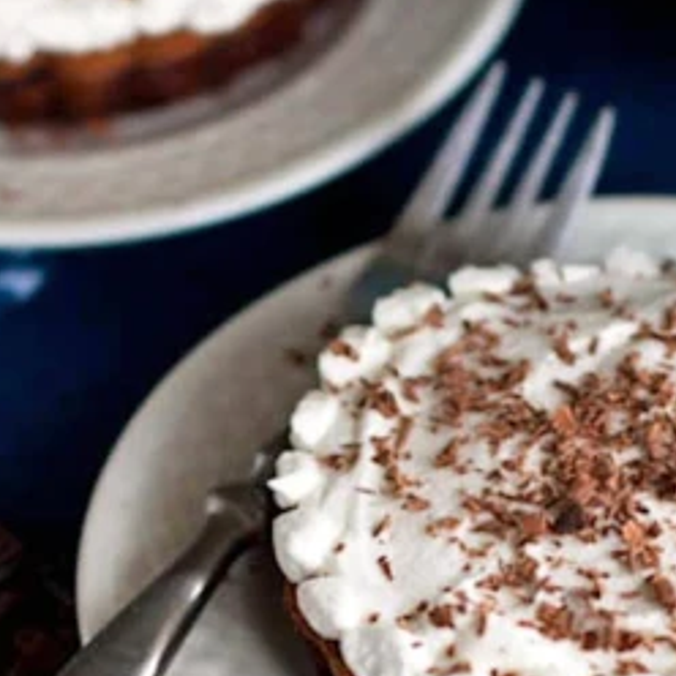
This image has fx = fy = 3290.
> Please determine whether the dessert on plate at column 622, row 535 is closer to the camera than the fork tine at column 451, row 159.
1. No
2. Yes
2
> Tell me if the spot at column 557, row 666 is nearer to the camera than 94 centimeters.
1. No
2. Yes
2
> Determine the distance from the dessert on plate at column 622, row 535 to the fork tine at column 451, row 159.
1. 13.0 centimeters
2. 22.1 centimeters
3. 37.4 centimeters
1
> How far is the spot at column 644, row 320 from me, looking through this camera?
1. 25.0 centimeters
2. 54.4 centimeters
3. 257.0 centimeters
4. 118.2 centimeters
2
